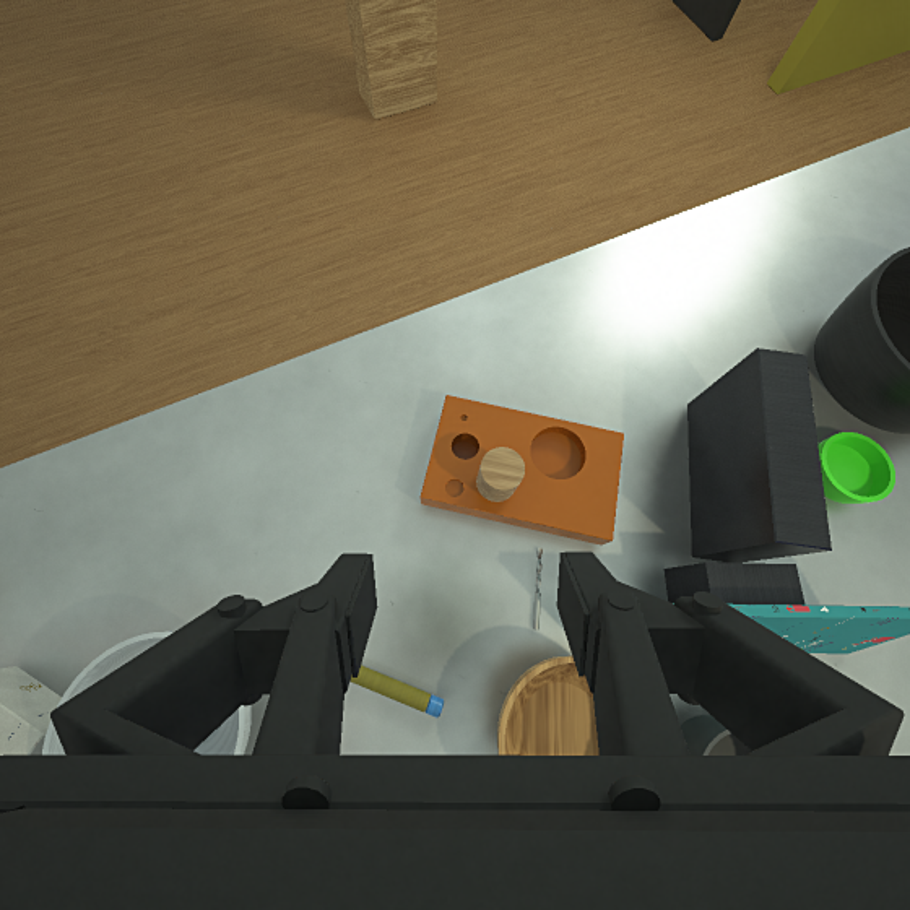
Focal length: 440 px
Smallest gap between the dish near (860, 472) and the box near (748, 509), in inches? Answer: 2.3
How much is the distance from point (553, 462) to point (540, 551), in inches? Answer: 2.6
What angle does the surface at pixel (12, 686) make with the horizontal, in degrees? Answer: 90
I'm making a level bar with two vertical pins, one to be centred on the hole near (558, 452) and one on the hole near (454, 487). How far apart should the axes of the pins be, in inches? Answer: 3.1
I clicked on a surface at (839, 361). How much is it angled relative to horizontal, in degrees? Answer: 78
